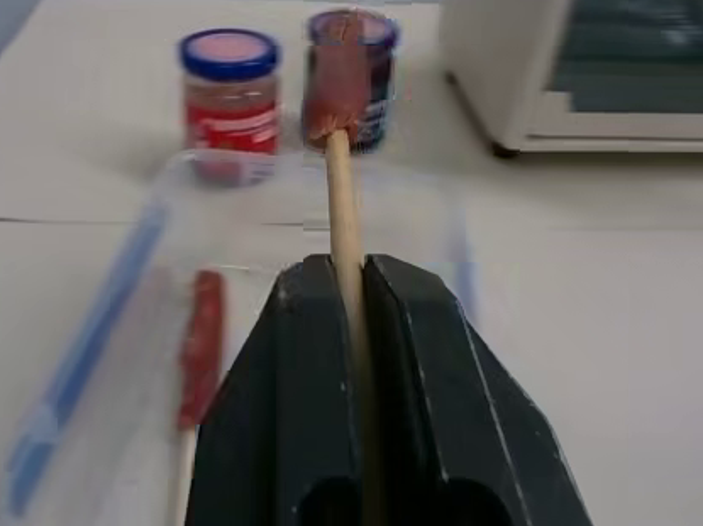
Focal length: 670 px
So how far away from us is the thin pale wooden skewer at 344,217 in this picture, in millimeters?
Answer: Somewhere near 108mm.
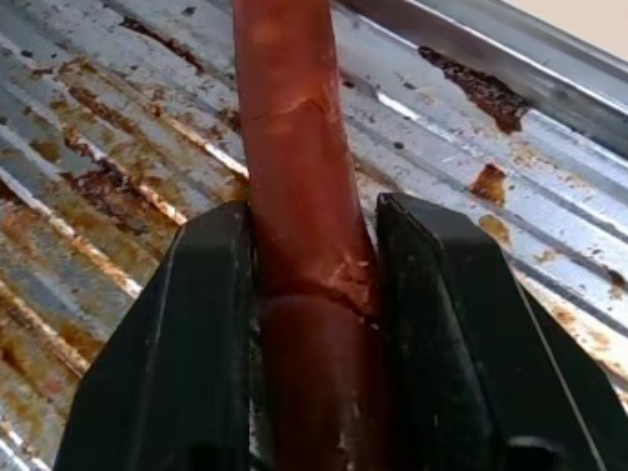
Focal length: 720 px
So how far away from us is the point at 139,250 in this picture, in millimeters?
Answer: Somewhere near 112mm.
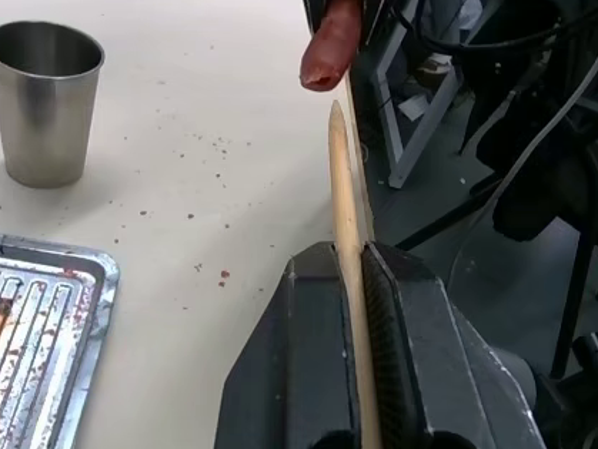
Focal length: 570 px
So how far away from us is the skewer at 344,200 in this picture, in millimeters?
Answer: Somewhere near 113mm.
